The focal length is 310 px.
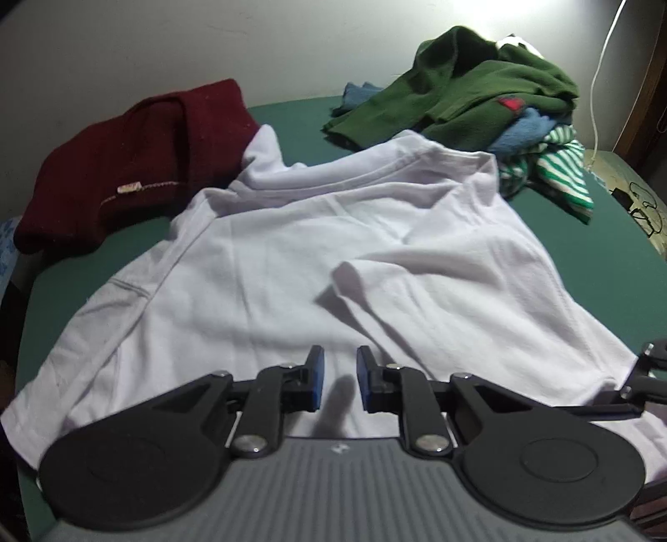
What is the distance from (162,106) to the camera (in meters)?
0.257

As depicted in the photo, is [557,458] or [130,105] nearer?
[557,458]

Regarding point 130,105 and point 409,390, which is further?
point 130,105

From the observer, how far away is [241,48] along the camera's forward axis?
33.2 cm

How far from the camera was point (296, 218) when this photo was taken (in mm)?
243

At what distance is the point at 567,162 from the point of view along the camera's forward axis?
303 mm

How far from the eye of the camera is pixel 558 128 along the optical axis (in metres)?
0.291

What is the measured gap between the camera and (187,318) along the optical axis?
0.188 meters

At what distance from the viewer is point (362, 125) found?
0.338 m

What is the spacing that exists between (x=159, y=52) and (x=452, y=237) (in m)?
0.435

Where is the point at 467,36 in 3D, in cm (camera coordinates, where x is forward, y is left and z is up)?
(27.5, -15.5, 29.9)

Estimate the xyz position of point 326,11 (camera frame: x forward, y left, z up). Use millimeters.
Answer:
(326, 24, 386)

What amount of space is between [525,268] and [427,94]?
242mm

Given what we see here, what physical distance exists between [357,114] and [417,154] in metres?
0.144

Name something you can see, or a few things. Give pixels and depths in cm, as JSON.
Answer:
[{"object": "green table", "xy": [604, 259], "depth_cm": 26.0}]

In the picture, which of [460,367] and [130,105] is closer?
[460,367]

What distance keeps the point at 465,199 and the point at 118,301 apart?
28.2cm

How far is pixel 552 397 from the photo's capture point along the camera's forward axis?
0.165 metres
